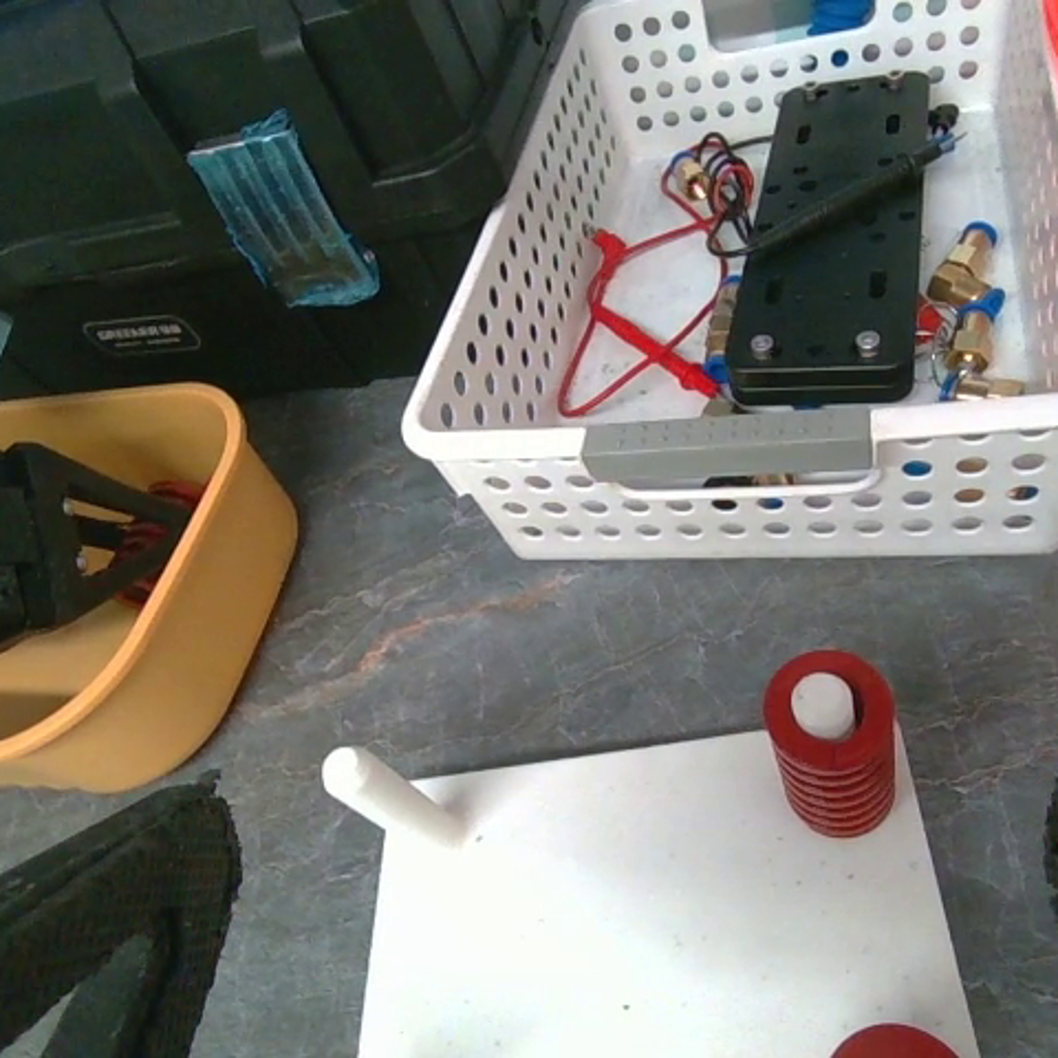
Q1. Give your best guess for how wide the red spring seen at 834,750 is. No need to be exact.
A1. Roughly 0.03 meters.

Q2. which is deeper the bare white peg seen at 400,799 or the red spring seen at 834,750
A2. The bare white peg.

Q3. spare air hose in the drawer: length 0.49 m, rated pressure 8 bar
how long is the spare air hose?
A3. 0.49 m

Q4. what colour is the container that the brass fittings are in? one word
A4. white

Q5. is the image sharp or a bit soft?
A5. a bit soft

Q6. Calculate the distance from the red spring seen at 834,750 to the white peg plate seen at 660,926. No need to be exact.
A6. Estimated: 0.08 meters.

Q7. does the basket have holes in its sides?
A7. yes, lots of them

